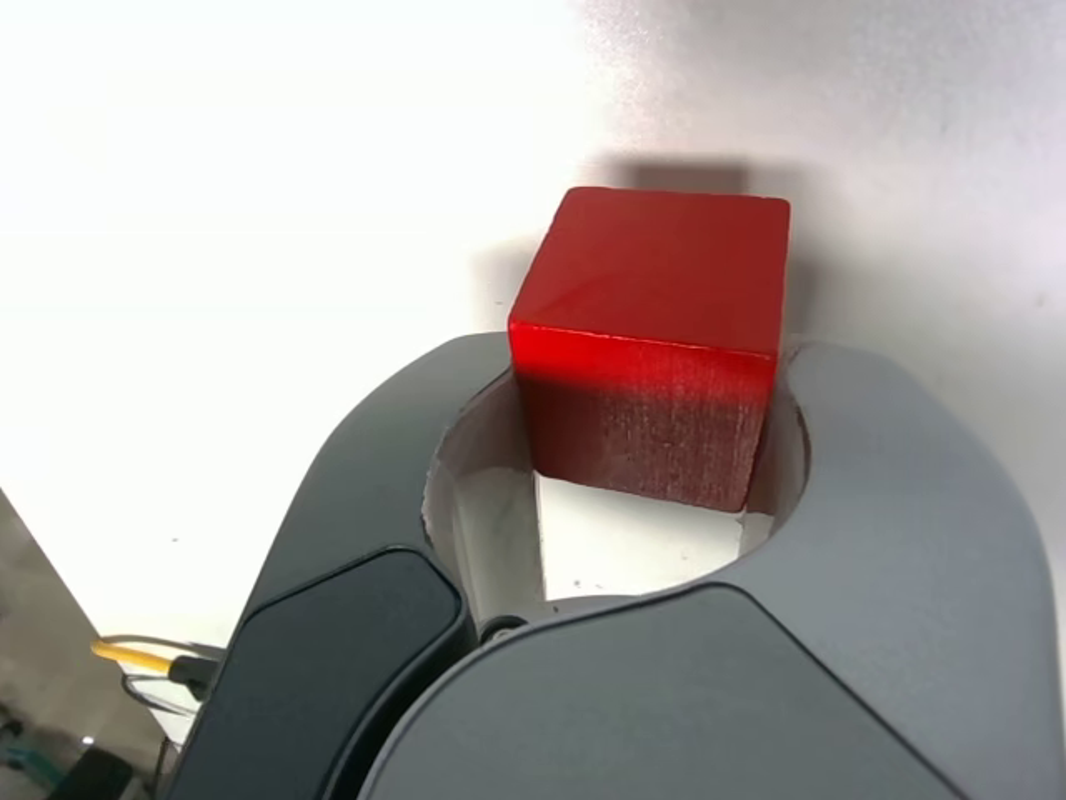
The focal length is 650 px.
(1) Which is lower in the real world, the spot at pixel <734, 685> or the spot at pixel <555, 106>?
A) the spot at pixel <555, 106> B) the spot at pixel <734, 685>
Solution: A
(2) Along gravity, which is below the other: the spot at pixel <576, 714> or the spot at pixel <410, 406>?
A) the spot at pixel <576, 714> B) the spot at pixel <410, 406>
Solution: B
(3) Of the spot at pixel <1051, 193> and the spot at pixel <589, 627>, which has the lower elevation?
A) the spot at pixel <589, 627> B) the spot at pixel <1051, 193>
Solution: B
